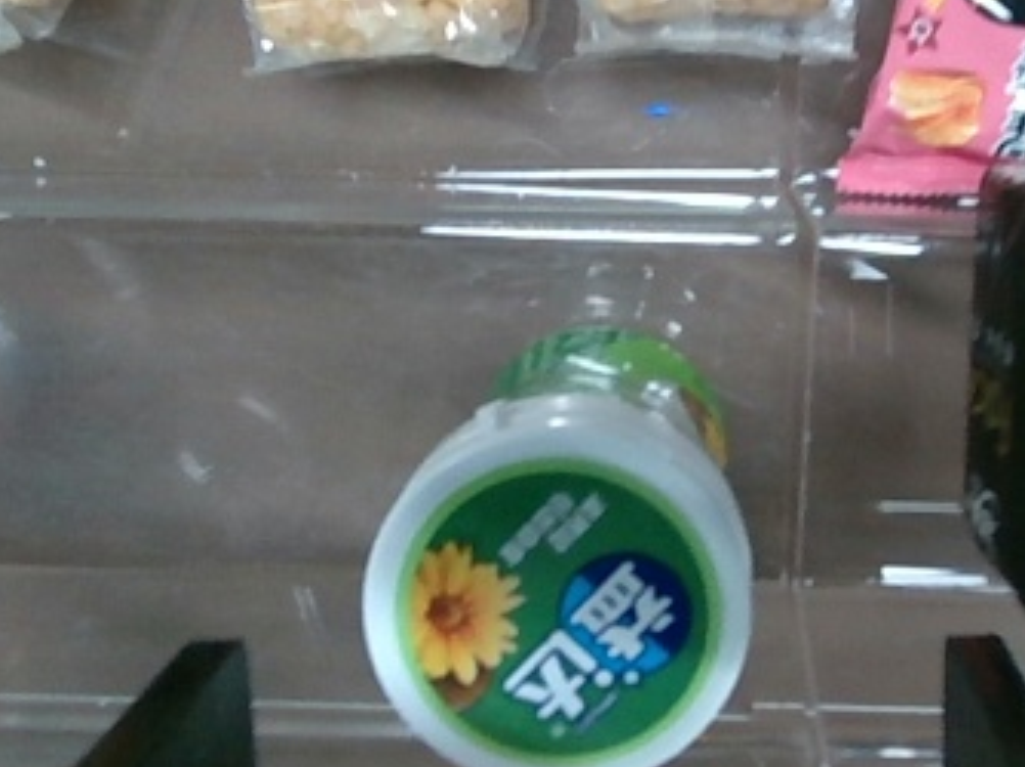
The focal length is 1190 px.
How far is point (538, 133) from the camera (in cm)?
32.2
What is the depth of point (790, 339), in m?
0.326
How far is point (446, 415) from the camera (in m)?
0.329
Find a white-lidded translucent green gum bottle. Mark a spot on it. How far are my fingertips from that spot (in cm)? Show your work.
Where the fingertips would meet: at (608, 650), depth ≈ 15.5 cm
White-lidded translucent green gum bottle: at (560, 569), depth ≈ 16.6 cm
Forward = object depth − fingertip depth = 16.6 − 15.5 = 1.1 cm
Right of the fingertips ≈ -0.7 cm
Down from the fingertips ≈ -0.8 cm
Total distance = √(forward² + right² + down²) = √(1.1² + (-0.7)² + (-0.8)²) = 1.5 cm
